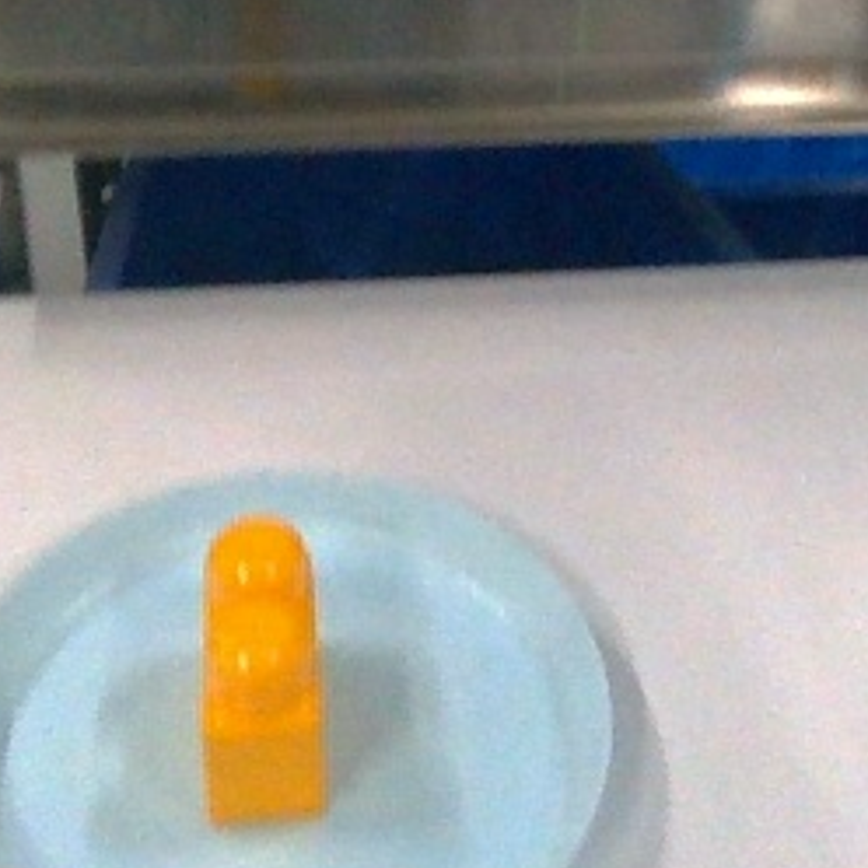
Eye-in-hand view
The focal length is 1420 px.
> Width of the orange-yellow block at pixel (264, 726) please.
I'd estimate 2.9 cm.
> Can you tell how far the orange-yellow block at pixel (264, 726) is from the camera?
That's 35.6 cm.
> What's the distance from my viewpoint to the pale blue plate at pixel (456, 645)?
Approximately 42.6 cm.
